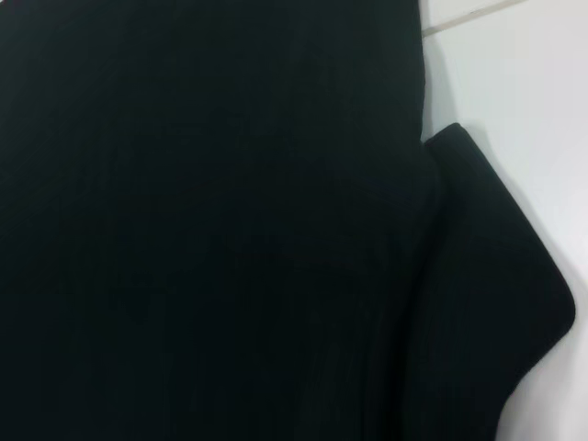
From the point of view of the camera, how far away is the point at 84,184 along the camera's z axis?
406 millimetres

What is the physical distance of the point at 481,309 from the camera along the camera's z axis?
226 millimetres

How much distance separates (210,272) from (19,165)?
0.251 meters

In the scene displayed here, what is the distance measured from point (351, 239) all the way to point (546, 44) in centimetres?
13.2

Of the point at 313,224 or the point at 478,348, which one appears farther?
the point at 313,224

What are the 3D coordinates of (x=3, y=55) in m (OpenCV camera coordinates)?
(-0.306, -0.172, 0.579)

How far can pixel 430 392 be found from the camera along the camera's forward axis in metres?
0.221

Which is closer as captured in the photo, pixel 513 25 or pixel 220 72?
pixel 513 25

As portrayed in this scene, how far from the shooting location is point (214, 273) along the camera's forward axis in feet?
1.002

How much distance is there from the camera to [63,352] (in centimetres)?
33.8

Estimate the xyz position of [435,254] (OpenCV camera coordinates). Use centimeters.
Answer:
(6.0, 1.5, 24.6)

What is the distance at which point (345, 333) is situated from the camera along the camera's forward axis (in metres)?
0.250

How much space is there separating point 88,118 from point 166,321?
0.699 ft

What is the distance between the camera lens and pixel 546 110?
0.255 meters

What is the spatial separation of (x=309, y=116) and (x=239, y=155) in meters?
0.050

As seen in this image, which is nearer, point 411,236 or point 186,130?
point 411,236

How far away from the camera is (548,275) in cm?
22.2
